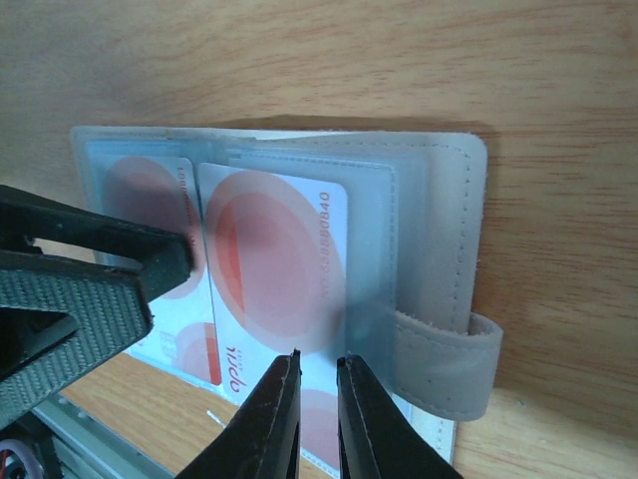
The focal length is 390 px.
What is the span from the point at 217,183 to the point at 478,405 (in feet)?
0.293

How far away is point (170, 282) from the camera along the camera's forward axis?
13.3 centimetres

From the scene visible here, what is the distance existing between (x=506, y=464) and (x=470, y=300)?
0.046 meters

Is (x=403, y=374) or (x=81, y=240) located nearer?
(x=403, y=374)

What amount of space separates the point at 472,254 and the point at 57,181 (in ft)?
0.628

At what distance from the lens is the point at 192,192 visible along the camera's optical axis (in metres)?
0.123

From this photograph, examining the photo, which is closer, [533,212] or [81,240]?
[533,212]

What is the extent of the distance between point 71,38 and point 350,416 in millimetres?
167

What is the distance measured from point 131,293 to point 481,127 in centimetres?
8.4

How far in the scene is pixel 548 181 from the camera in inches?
2.98

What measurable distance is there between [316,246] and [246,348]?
5.0 cm

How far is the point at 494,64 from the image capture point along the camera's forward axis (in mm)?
75

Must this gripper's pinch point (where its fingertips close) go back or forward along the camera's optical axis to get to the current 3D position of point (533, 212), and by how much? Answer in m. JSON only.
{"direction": "back", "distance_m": 0.017}

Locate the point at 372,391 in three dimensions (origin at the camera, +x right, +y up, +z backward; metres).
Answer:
(0.011, -0.029, -0.074)

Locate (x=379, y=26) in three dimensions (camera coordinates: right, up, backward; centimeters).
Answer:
(1.4, 4.6, -8.5)

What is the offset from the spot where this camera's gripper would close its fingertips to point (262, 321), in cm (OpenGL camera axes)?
(-1.7, 0.8, -2.4)

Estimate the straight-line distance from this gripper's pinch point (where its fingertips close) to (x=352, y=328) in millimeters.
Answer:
14

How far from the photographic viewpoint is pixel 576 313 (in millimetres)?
80

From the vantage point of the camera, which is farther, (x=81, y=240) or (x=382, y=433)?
(x=81, y=240)

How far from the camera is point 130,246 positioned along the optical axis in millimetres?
131

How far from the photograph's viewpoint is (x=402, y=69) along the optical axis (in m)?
0.085

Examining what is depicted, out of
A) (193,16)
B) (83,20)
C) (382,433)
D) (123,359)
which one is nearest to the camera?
(382,433)

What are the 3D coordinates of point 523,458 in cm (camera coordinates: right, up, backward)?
(5.1, -5.4, -9.5)

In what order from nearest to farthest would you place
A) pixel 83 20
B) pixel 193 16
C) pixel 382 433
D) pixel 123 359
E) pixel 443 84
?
pixel 382 433, pixel 443 84, pixel 193 16, pixel 83 20, pixel 123 359

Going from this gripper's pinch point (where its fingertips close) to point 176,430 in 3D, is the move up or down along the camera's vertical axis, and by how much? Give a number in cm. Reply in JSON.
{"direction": "down", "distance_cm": 6.2}

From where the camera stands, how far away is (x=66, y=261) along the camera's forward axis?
8.8 cm

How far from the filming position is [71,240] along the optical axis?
131 millimetres
